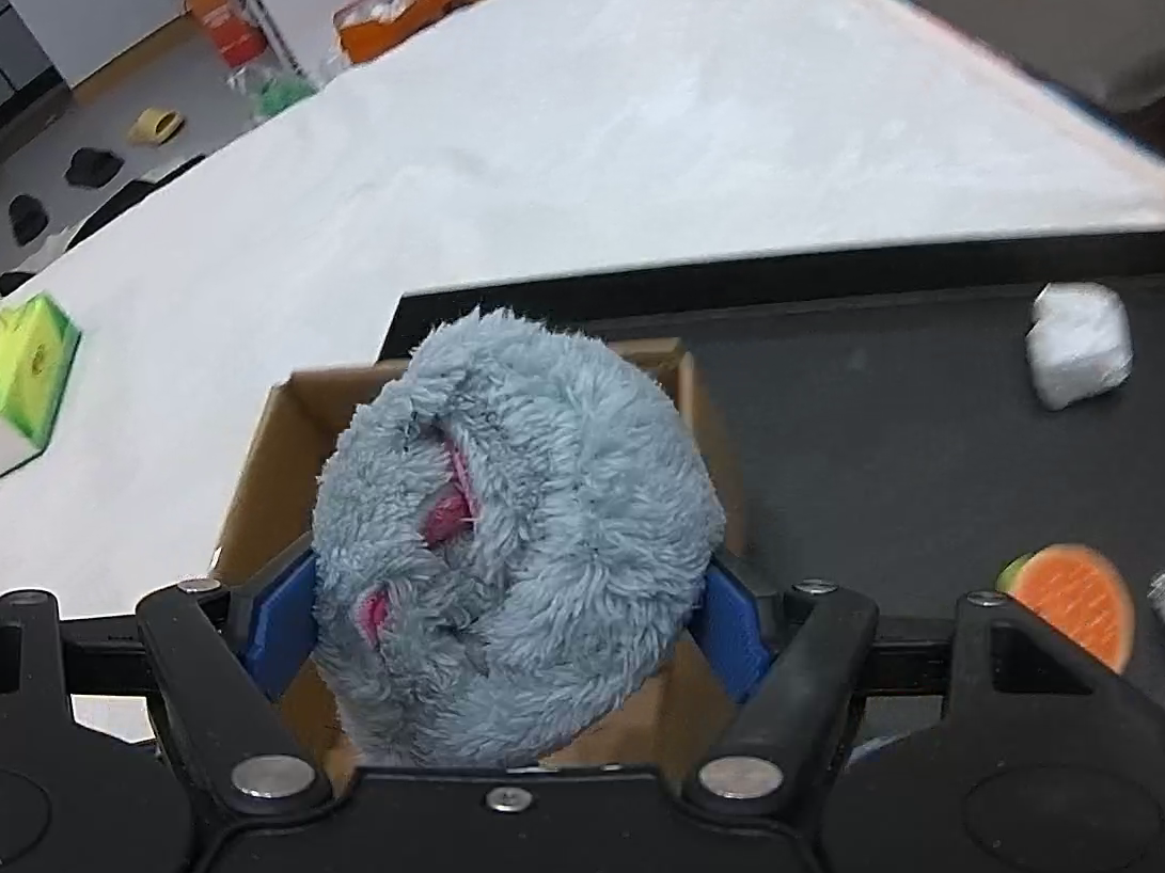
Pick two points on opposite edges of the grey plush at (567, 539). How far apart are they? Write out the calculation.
Physical size ≈ 6.2 cm
Opposite edges: (314, 539), (721, 539)
Size in the image = 721 - 314 = 407 px
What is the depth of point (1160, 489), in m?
0.236
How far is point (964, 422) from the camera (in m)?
0.290
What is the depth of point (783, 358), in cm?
34.3
